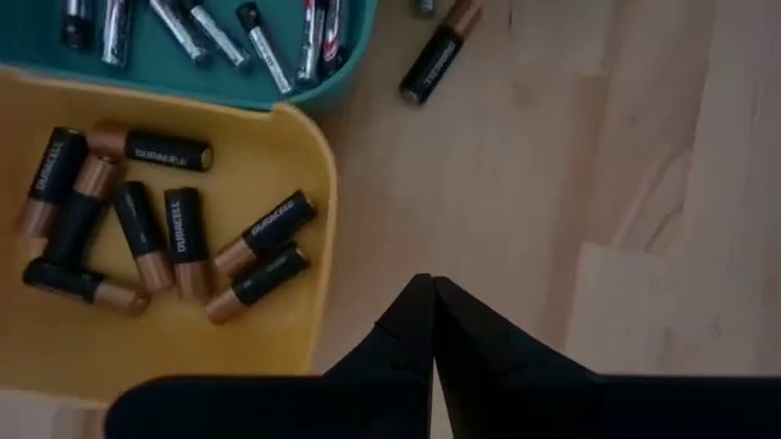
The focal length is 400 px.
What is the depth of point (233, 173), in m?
0.18
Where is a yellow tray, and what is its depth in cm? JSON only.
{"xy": [93, 342], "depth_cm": 15.9}
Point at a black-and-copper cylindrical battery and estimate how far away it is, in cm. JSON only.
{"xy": [131, 196], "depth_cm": 17.1}
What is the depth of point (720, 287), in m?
0.19
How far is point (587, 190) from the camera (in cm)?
19.0
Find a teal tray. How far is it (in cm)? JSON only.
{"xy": [161, 72], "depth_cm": 17.9}
